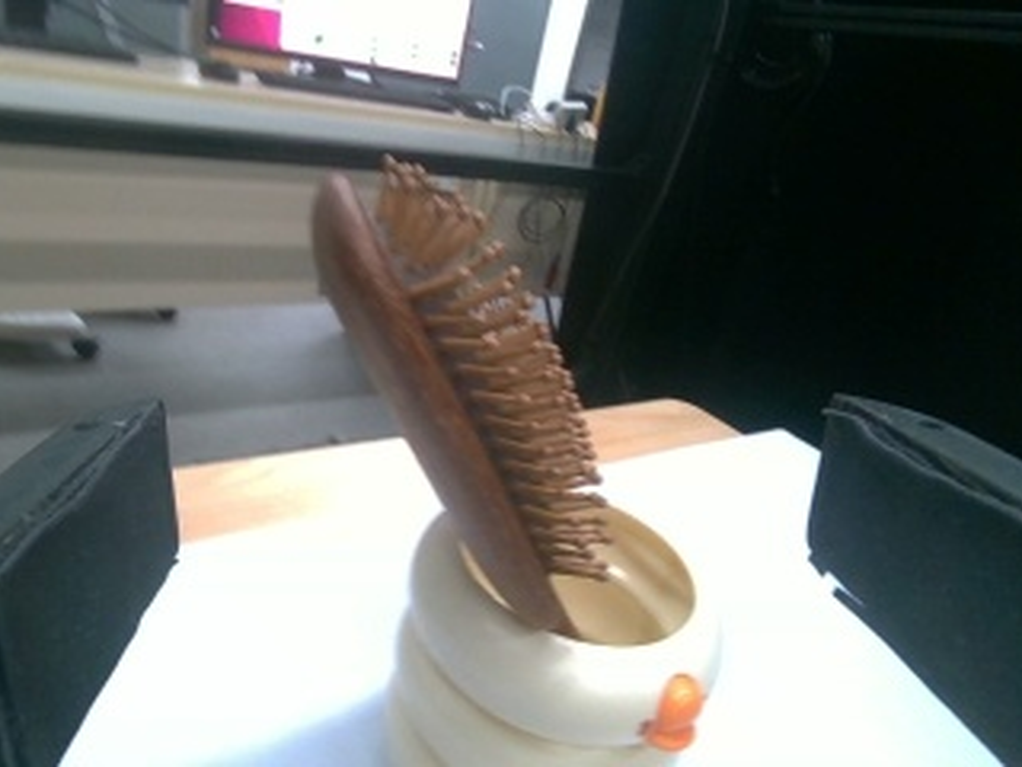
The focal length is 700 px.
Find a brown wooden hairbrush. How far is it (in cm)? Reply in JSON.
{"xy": [432, 302], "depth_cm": 13.7}
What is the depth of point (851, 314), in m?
1.270
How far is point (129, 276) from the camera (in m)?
1.311
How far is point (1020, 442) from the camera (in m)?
1.041
